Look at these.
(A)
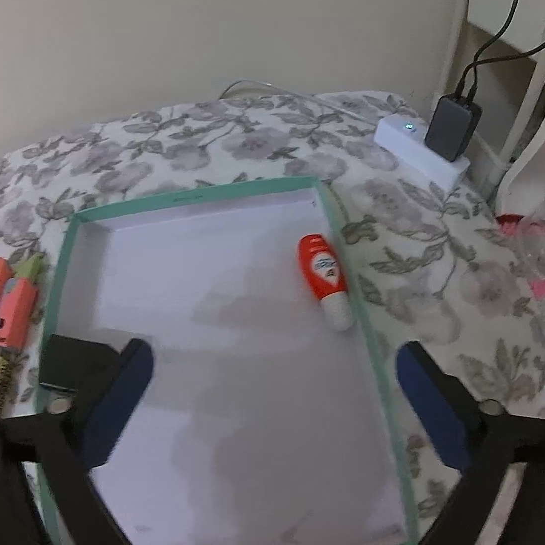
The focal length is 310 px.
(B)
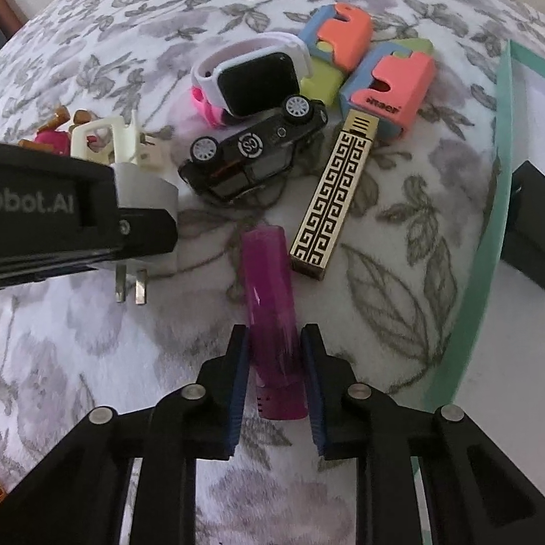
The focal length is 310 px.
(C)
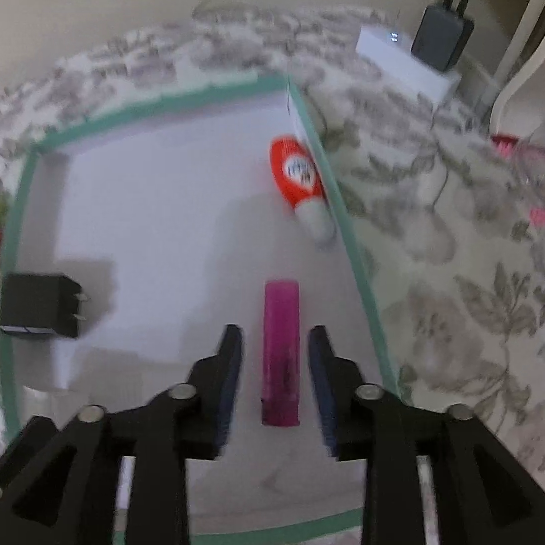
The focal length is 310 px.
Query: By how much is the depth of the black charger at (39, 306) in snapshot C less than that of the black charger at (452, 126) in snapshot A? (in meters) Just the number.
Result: 0.108
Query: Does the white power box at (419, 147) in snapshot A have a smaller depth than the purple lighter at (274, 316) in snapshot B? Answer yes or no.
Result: No.
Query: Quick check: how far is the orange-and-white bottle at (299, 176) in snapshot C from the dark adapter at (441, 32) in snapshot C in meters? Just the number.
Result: 0.205
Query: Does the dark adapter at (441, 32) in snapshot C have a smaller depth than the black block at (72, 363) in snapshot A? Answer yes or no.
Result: No.
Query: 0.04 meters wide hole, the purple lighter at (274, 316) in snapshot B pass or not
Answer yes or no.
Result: Yes.
